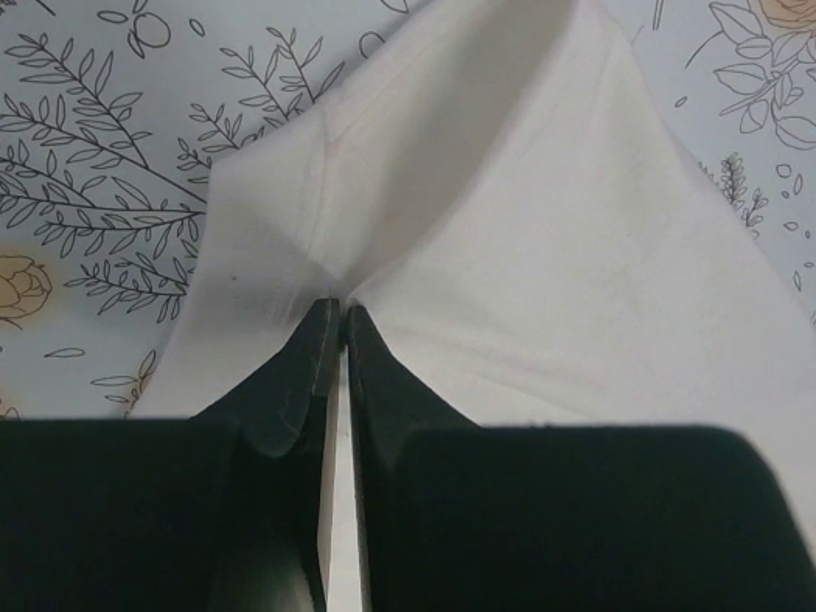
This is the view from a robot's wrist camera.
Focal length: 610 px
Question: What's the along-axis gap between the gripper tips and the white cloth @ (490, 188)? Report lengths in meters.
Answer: 0.029

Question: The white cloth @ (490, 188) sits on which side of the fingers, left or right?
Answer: right

